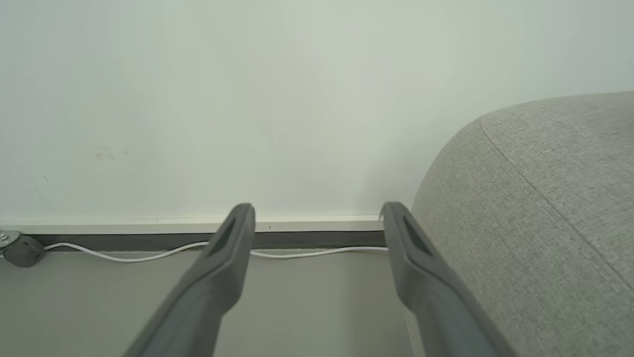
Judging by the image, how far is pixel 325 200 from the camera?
1.647 feet

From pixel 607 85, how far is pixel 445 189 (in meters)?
0.318

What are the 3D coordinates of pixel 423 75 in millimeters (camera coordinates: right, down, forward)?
(127, -122, 394)

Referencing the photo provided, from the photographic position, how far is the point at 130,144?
0.450m

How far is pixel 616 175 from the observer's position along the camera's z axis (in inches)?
6.29

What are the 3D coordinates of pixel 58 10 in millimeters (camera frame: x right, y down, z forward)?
(-291, -190, 354)

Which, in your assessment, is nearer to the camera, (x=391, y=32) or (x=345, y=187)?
(x=391, y=32)

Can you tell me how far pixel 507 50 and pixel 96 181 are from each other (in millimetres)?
582

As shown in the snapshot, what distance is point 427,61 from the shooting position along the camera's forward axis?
385 mm

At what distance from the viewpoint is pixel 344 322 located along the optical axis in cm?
42.6

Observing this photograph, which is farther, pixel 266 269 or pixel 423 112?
pixel 266 269

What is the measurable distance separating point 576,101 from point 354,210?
0.321 metres

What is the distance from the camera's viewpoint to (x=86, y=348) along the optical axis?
0.409 m

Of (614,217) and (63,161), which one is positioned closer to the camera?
(614,217)

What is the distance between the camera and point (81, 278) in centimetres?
50.3

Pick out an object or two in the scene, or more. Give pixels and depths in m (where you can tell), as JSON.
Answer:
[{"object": "plain pale wall", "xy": [280, 68], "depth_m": 0.391}, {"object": "thin white cable", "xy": [134, 260]}]

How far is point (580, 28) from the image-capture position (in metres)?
0.360

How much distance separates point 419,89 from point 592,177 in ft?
0.864
